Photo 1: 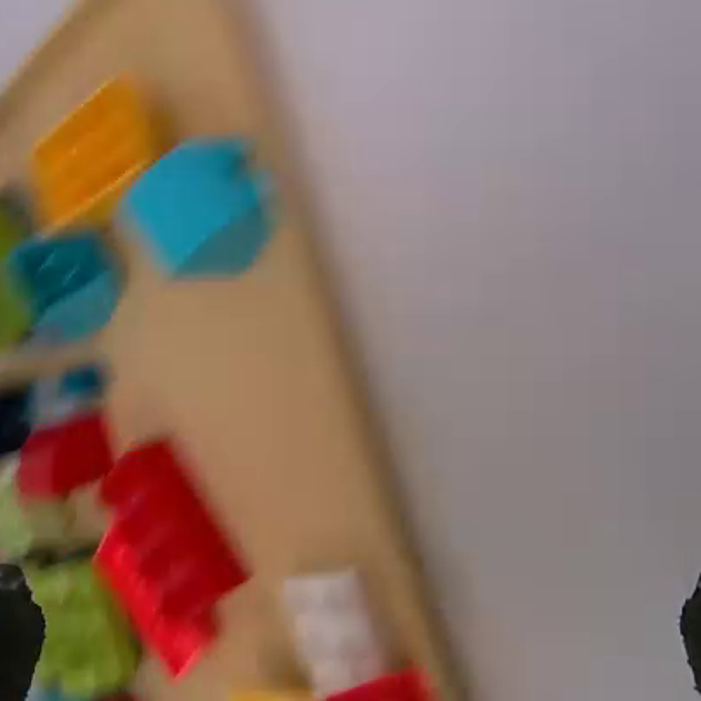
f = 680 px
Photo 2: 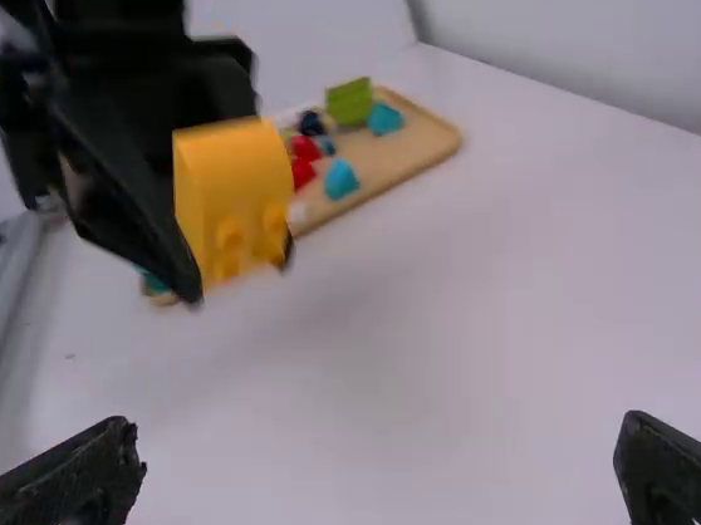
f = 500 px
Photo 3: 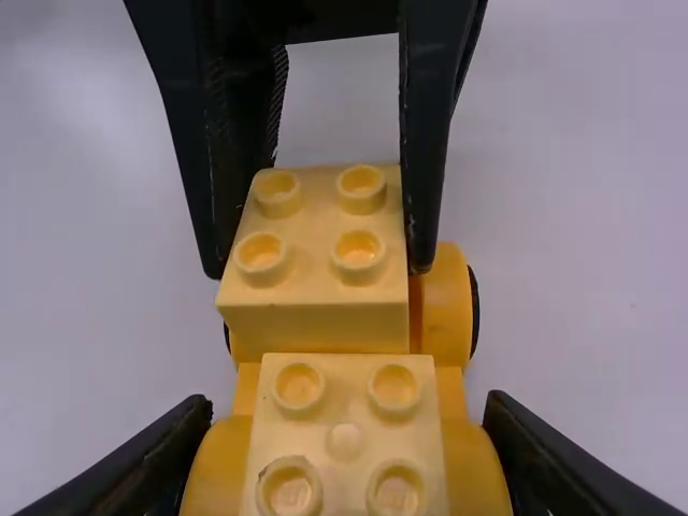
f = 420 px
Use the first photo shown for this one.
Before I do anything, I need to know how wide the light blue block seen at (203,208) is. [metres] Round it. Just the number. 0.04
